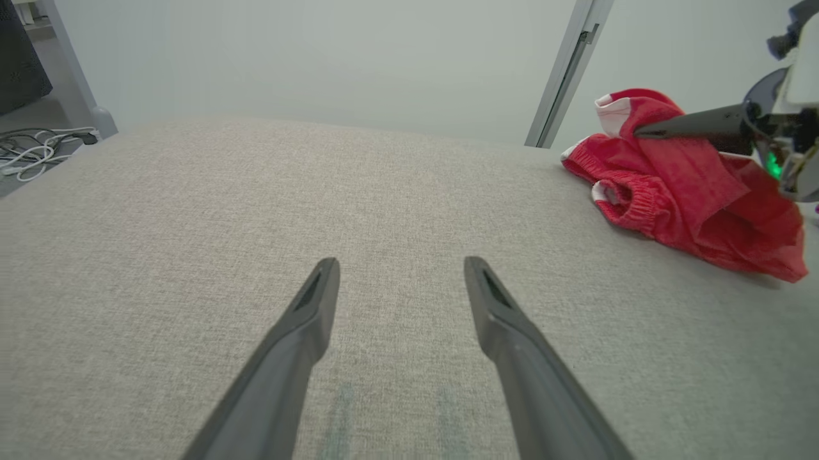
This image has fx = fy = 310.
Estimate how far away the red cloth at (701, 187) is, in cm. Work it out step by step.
True size ≈ 7.8 cm
Endpoints: (661, 242), (726, 155)
Size in the image = √((726 − 661)² + (242 − 155)²) = 109 px
Depth = focal length × true size ÷ size in the image = 310 × 7.8 ÷ 109 = 22.2 cm
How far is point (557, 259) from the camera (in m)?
0.231
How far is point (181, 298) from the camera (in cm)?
17.5
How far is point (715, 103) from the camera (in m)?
0.651
